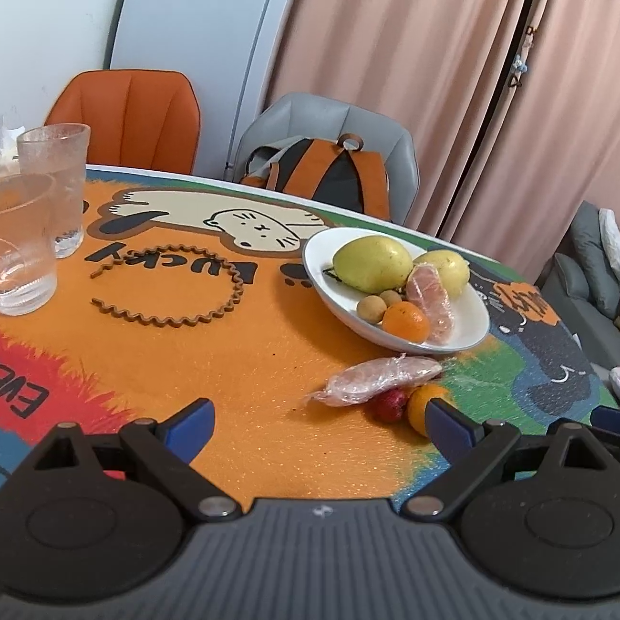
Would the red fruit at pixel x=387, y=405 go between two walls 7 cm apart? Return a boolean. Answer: True
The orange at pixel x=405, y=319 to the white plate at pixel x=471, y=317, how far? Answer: 10.9 cm
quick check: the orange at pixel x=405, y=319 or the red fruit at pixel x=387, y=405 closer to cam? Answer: The red fruit
